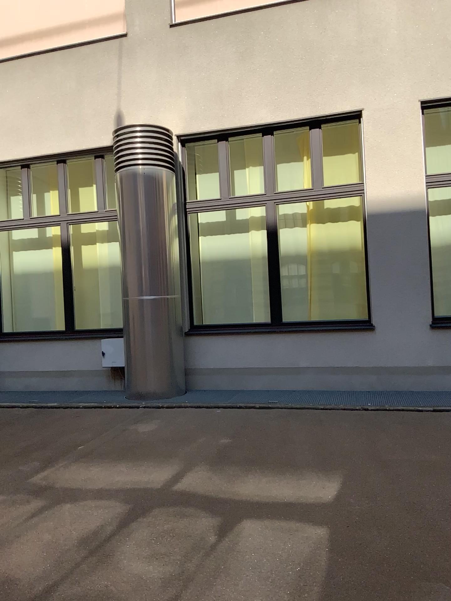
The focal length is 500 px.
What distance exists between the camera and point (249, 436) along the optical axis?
473 cm

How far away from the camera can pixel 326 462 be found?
13.0 feet

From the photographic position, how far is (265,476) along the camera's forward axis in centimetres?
373

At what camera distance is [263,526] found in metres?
2.97

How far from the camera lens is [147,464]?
4090 mm

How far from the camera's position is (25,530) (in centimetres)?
307

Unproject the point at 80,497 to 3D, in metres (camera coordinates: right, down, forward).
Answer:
(-1.03, 1.40, 3.52)

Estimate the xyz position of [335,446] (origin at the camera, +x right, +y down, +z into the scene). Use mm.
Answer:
(948, 1277, 4332)

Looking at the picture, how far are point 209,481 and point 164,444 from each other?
1.04 m

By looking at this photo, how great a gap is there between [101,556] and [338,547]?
1284 mm

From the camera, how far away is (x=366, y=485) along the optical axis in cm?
347

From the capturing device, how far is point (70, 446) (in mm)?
4711

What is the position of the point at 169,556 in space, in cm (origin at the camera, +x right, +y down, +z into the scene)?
(-31, 138, 268)

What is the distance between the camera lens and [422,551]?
8.59ft
